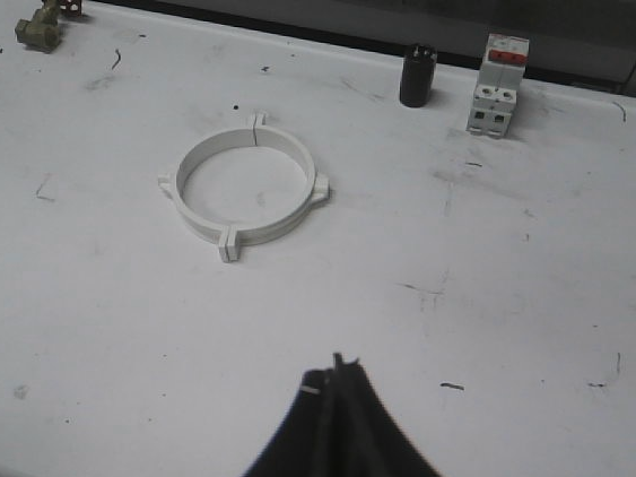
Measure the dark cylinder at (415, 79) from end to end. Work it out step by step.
Real span ≈ 5.5 cm
Opposite edges: (411, 106), (422, 46)
Span in pixels = √((422 − 411)² + (106 − 46)²) = 61 px
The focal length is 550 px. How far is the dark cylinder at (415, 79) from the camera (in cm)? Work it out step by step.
Distance = focal length × real span ÷ span in pixels = 550 × 5.5 ÷ 61 = 49.6 cm
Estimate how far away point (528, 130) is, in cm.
52.9
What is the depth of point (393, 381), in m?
0.385
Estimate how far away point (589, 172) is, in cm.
49.9
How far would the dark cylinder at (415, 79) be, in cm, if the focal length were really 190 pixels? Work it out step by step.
Distance = focal length × real span ÷ span in pixels = 190 × 5.5 ÷ 61 = 17.1 cm
